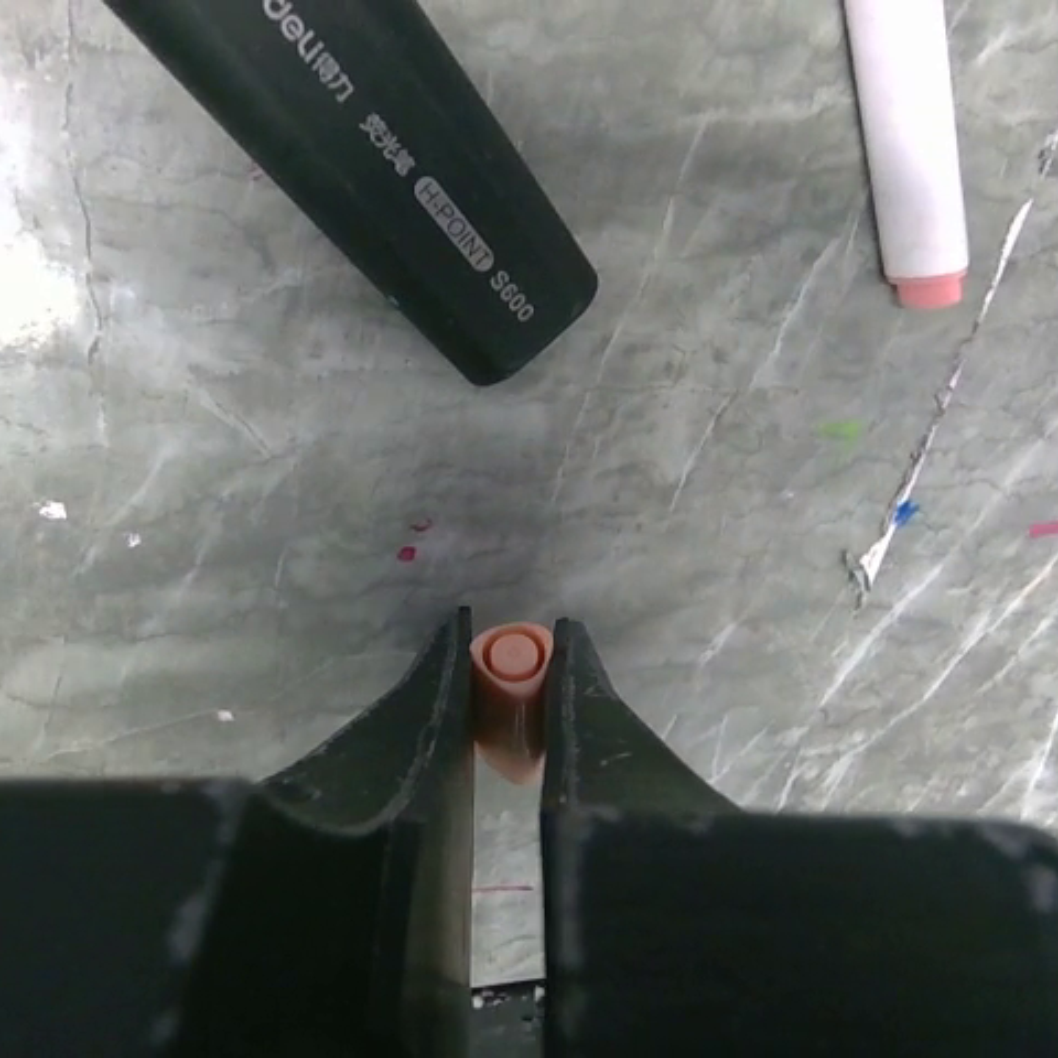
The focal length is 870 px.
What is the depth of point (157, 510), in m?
0.126
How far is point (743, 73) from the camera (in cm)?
12.4
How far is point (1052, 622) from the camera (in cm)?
20.8
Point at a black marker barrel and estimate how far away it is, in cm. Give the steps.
Position in the image: (353, 155)
Edge pixels: (296, 202), (451, 54)
Apparent span = sqrt((451 - 296)**2 + (202 - 54)**2) = 214 px
Physical span ~ 2.5 cm
Depth = focal length * physical span / apparent span = 870 * 2.5 / 214 = 10.2 cm
